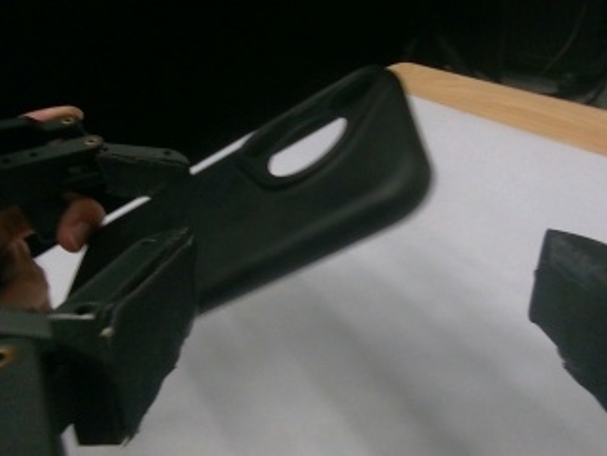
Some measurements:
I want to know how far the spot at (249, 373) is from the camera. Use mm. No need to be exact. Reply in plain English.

It's 289 mm away.

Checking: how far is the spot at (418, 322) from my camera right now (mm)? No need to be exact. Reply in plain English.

It's roughly 280 mm from the lens.

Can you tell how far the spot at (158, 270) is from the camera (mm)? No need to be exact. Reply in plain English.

Maybe 77 mm.

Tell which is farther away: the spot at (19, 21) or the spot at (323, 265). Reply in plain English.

I'd go with the spot at (19, 21).

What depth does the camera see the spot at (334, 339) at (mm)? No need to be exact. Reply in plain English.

289 mm, roughly.

